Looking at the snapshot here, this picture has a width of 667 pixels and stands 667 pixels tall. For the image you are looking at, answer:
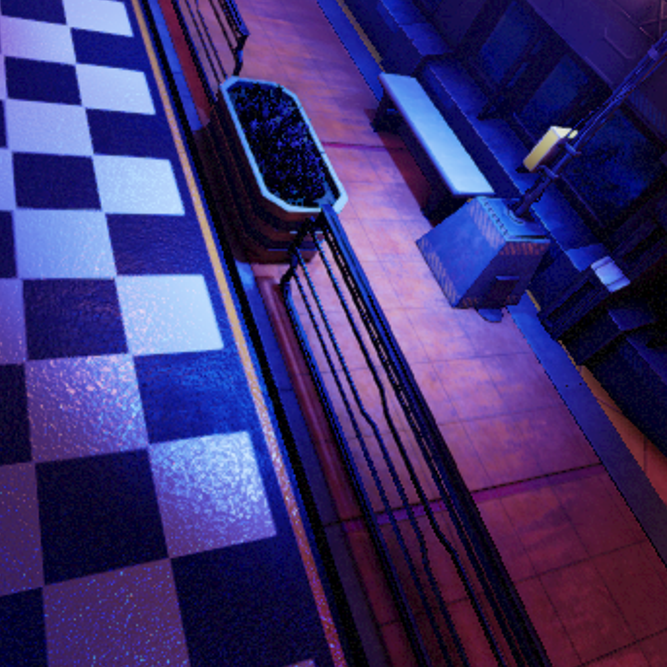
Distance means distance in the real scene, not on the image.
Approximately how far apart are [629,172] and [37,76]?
755 centimetres

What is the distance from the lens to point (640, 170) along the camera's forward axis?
7.96 m

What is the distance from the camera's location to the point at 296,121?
7.24 m

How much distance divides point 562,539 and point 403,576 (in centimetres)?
183

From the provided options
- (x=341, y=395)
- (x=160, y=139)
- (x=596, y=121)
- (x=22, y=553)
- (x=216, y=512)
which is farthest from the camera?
(x=160, y=139)

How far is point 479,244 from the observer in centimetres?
735

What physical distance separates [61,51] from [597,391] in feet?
26.5

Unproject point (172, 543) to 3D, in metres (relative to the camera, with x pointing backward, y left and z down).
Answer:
(-4.91, 1.28, 1.60)

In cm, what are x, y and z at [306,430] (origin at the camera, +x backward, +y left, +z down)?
(-579, 28, 85)

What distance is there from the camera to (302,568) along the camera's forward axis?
5.27m

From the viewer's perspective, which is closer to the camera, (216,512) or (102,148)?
(216,512)

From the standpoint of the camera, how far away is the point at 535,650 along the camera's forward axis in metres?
4.11

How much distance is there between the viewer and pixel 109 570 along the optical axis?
4.61 meters

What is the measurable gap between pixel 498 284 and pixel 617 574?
123 inches

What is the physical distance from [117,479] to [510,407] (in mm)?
4194

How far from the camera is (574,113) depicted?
808 centimetres

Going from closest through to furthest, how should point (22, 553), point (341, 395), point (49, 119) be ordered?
point (22, 553) → point (341, 395) → point (49, 119)

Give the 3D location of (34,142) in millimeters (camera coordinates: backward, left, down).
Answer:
(-6589, 3434, -2182)

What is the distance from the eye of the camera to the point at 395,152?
919 cm

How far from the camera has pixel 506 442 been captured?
676cm

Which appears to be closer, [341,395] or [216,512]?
[216,512]

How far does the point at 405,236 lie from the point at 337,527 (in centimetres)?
404

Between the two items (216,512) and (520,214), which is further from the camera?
(520,214)
